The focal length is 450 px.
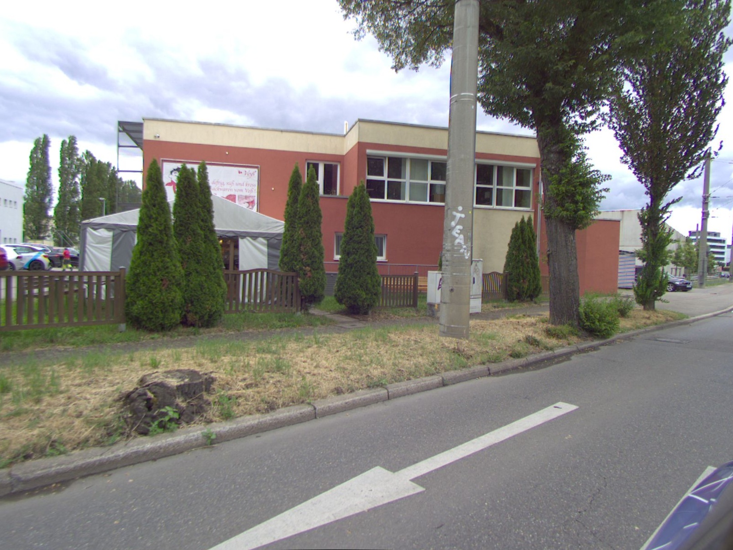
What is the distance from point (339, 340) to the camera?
755 centimetres

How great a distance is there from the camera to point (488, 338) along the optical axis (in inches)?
325

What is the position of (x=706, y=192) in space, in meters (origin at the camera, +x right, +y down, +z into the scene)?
(28.78, -6.78, 40.49)

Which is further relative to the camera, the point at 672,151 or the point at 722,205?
the point at 722,205

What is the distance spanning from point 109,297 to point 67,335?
2.87ft

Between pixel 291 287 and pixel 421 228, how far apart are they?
399 inches

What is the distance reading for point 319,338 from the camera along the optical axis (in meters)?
7.66

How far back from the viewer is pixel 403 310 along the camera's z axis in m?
12.7

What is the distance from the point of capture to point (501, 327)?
1008 cm

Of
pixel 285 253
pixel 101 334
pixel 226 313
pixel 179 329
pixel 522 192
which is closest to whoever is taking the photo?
pixel 101 334

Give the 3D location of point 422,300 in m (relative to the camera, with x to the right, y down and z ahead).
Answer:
(1.89, 0.84, 15.78)

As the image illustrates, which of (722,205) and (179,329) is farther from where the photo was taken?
(722,205)

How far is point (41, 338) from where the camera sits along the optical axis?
6898mm

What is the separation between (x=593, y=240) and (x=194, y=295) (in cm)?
2239

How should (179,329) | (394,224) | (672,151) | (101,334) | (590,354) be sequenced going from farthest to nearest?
(394,224) → (672,151) → (590,354) → (179,329) → (101,334)

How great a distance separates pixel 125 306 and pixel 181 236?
1.63 meters

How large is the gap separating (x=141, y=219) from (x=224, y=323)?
2.49 meters

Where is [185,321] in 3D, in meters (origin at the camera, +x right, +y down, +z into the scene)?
(-3.66, 0.90, 8.97)

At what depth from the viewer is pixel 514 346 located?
809 centimetres

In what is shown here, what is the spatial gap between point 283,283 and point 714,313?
16.7 metres

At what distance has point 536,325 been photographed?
33.6 ft

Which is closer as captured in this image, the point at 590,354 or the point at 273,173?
the point at 590,354

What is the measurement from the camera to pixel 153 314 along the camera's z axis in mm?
7884
